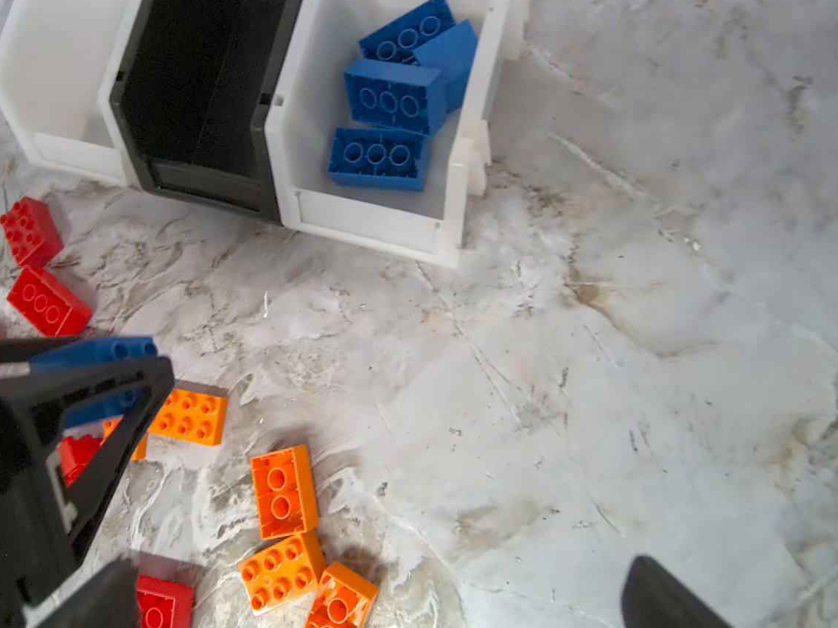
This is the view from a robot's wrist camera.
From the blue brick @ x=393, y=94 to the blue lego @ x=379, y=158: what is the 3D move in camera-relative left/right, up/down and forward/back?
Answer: Left: 0.009 metres, then down: 0.029 metres, then forward: 0.028 metres
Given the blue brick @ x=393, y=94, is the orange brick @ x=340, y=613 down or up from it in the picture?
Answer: Down
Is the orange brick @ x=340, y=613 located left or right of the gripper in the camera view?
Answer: Left
